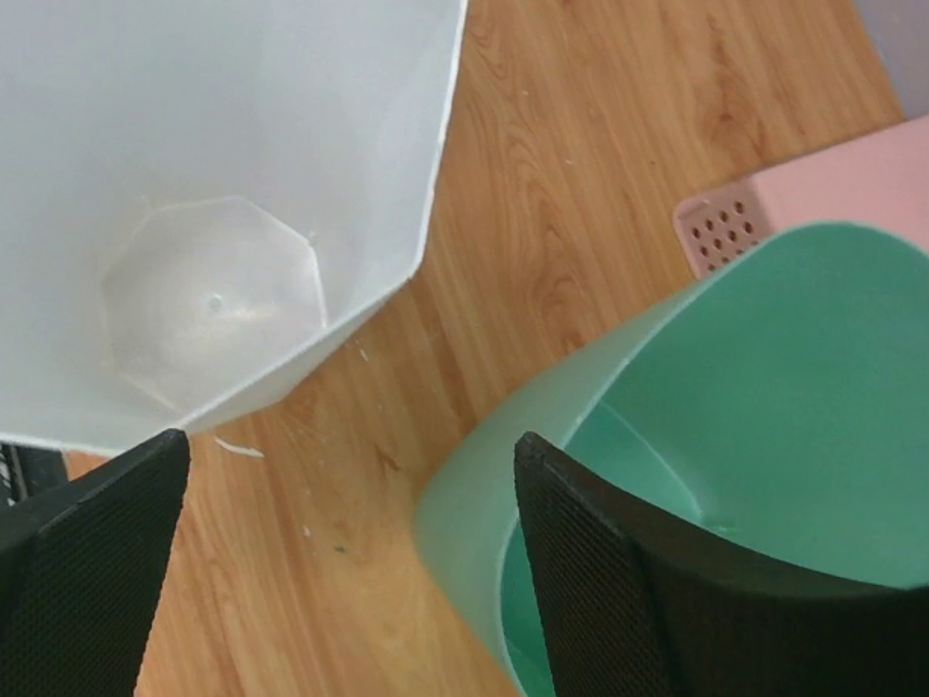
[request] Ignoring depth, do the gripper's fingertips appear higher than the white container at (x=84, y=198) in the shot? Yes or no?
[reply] No.
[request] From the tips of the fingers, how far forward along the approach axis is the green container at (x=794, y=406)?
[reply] Around 0.113 m forward.
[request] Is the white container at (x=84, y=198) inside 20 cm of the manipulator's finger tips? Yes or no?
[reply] No.
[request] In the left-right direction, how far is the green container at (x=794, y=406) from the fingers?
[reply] Maybe 0.217 m right.
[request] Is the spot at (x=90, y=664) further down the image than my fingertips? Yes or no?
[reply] Yes.
